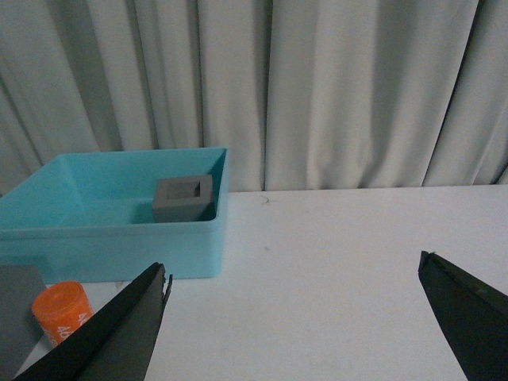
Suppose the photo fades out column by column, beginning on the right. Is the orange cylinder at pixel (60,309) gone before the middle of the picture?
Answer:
no
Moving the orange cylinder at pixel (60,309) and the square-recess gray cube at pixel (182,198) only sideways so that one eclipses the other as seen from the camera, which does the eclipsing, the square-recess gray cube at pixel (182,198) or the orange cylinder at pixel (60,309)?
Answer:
the orange cylinder
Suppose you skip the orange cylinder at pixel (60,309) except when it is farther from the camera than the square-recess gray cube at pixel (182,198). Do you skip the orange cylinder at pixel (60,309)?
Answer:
yes
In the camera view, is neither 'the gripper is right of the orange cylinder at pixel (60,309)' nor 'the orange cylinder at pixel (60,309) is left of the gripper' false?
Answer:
yes
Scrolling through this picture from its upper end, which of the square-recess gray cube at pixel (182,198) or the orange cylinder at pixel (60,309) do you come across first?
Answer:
the square-recess gray cube
